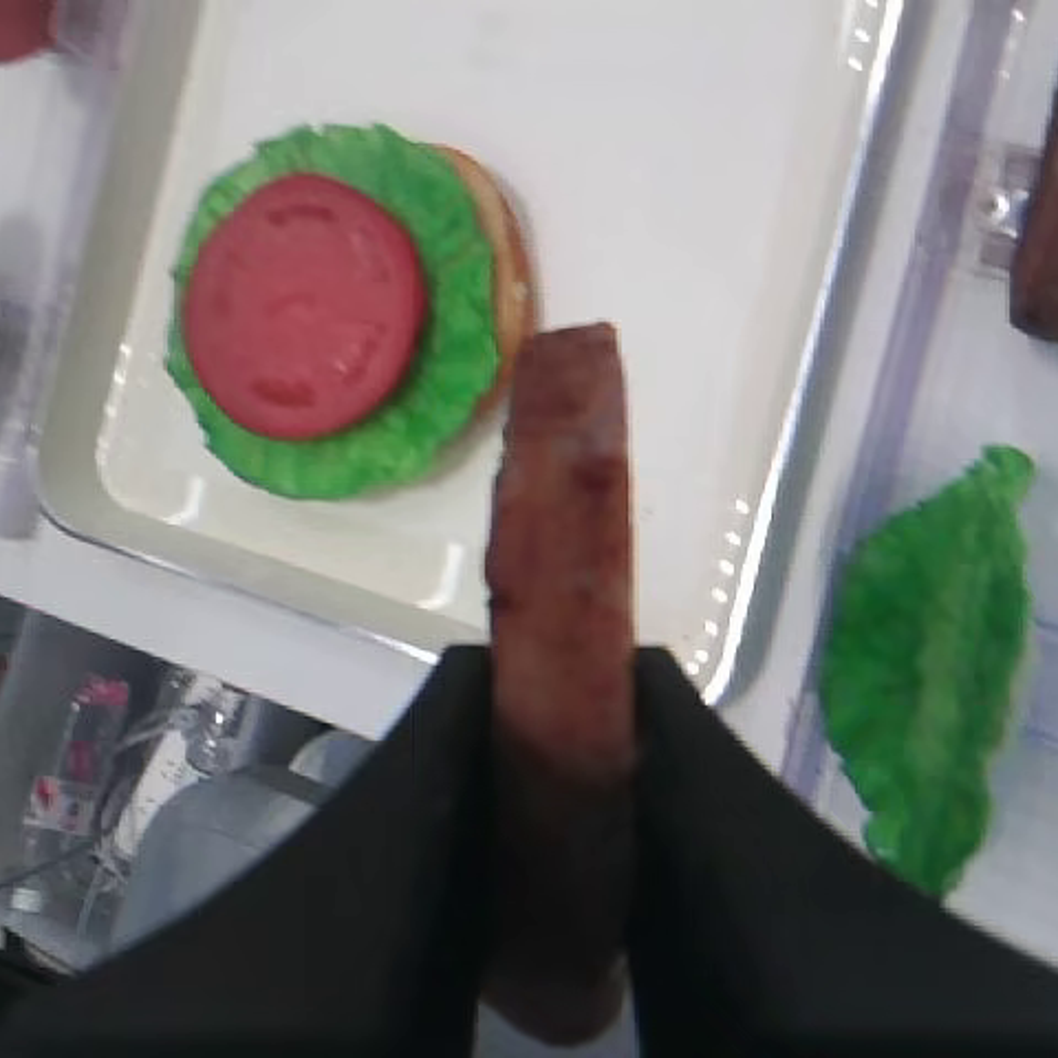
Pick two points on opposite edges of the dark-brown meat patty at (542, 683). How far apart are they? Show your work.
Actual size ≈ 1.3 cm
Edges: (492, 683), (633, 683)
Apparent size = 633 - 492 = 141 px
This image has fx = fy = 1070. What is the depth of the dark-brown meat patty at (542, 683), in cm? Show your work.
Distance = focal length × actual size / apparent size = 1070 × 1.3 / 141 = 9.9 cm
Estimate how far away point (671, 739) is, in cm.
9.4
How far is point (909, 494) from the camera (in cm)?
31.9
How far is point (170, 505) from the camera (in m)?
0.392
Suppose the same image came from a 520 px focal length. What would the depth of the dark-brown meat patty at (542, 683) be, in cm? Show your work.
Distance = focal length × actual size / apparent size = 520 × 1.3 / 141 = 4.8 cm
